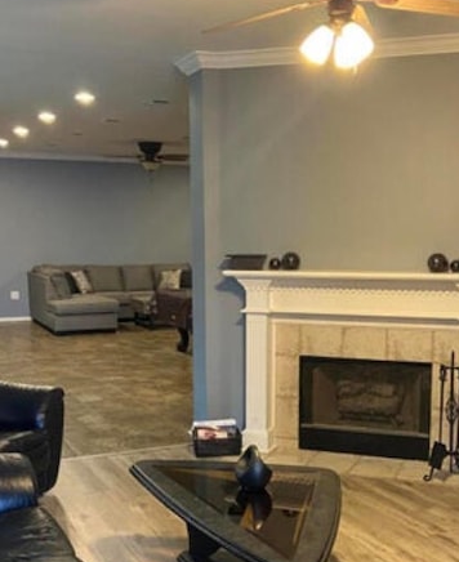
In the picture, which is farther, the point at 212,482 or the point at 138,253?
the point at 138,253

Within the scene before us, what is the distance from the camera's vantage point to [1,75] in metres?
5.59

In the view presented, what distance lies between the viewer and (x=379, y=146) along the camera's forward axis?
4680mm

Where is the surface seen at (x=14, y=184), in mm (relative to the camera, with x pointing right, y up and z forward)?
(-3175, 1405, 11408)

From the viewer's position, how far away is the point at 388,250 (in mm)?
4688

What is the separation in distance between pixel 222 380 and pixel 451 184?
191 cm

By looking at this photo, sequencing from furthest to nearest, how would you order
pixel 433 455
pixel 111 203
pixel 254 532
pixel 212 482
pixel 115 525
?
pixel 111 203 → pixel 433 455 → pixel 115 525 → pixel 212 482 → pixel 254 532

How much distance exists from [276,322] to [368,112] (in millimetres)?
1411

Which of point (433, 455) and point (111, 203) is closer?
point (433, 455)

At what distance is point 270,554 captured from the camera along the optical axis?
93.0 inches

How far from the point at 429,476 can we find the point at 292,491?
1644mm

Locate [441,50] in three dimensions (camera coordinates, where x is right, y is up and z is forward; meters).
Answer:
(1.22, 1.32, 4.48)

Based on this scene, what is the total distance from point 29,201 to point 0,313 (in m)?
1.74

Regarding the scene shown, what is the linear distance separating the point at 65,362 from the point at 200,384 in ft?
10.8

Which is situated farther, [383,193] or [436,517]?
[383,193]

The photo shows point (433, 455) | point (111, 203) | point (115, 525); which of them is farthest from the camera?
point (111, 203)

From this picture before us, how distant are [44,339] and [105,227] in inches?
112

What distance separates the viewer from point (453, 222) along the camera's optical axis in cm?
456

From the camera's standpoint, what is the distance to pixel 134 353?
861 cm

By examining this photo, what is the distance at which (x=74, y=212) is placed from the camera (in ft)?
38.8

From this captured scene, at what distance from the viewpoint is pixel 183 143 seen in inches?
394

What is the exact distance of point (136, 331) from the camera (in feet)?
33.9

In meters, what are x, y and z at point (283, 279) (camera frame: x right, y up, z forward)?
(0.34, 0.01, 4.79)
